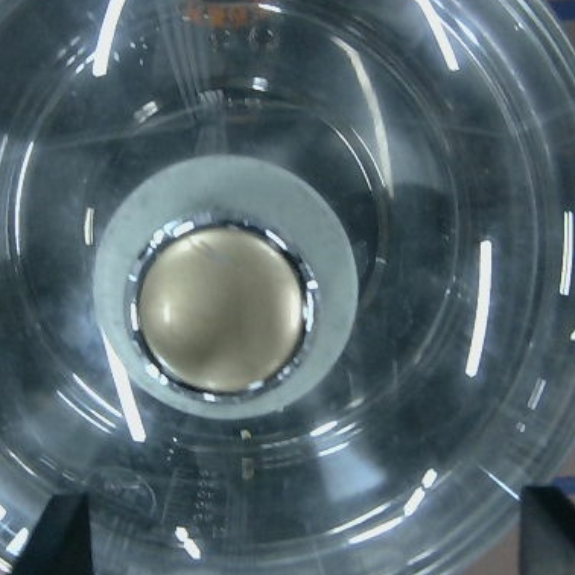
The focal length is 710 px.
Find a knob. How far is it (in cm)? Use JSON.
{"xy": [222, 309], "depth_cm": 15.9}
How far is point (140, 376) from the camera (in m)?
0.171
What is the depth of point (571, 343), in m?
0.223
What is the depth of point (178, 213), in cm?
17.3
